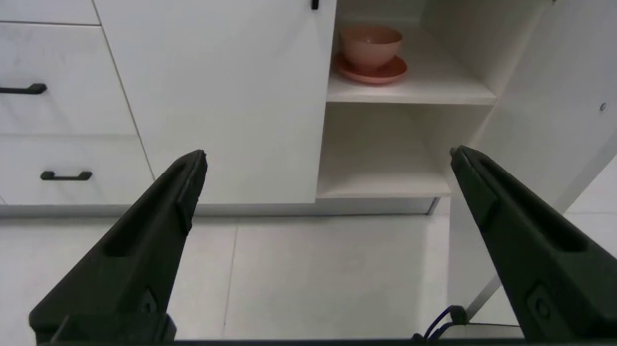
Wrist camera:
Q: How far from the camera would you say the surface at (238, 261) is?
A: 0.817 meters
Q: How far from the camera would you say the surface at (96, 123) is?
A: 0.653 meters
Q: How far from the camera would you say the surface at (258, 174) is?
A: 0.764 meters
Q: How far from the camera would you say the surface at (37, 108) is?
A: 0.629 meters
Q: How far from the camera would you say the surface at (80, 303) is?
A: 0.065 meters
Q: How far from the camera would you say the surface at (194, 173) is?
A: 0.114 meters
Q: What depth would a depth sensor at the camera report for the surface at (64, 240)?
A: 0.831 meters
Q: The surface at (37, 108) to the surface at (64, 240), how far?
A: 0.376 meters
